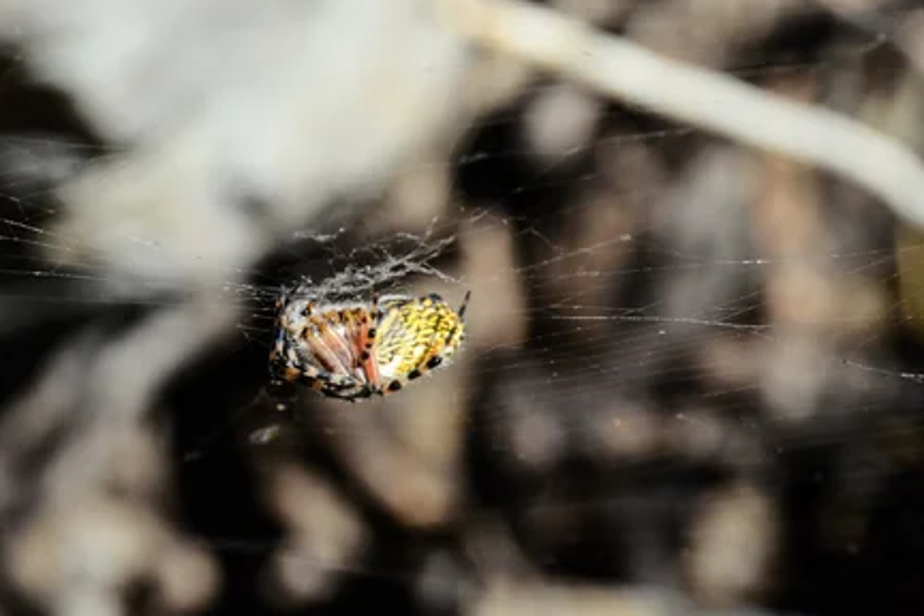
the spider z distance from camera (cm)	13.4
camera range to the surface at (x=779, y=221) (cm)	16.7
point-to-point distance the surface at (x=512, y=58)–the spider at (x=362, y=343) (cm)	4.7
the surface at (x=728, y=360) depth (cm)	17.3
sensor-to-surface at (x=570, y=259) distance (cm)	16.6
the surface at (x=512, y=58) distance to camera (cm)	16.4
